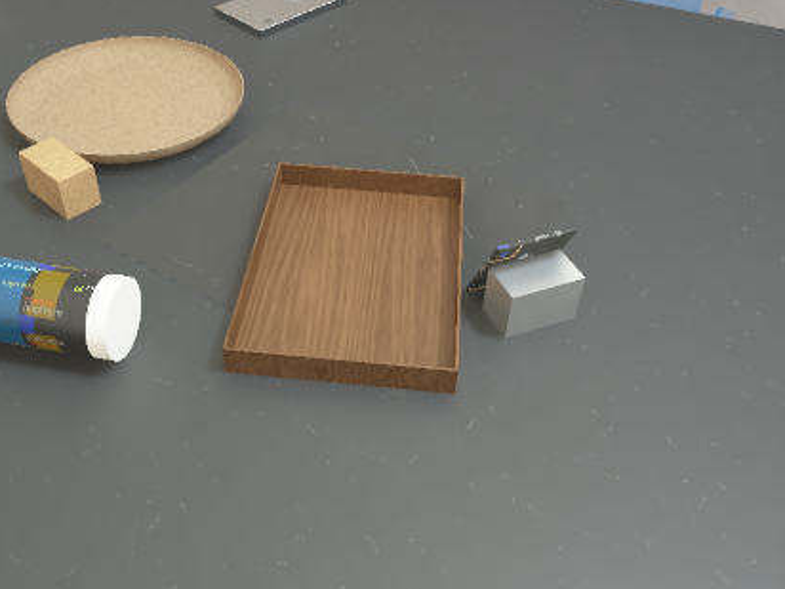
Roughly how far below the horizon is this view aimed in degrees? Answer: 43°
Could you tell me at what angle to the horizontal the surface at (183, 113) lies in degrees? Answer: 0°
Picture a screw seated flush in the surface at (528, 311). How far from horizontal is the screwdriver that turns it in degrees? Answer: 0°
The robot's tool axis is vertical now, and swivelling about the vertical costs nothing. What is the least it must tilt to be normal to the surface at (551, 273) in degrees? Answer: 0°
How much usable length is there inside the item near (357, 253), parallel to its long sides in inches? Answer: 9.4 in
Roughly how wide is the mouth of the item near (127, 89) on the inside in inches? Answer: 9.5 in
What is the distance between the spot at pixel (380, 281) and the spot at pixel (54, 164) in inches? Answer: 12.3 in
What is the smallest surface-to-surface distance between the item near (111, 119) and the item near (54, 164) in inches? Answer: 0.2 in
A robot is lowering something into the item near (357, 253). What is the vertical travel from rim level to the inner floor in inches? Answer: 0.9 in
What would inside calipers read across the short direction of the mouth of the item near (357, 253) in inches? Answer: 6.7 in
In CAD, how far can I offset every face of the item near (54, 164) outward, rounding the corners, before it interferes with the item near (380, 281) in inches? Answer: 6.2 in
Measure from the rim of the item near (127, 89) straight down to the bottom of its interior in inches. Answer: 0.8 in
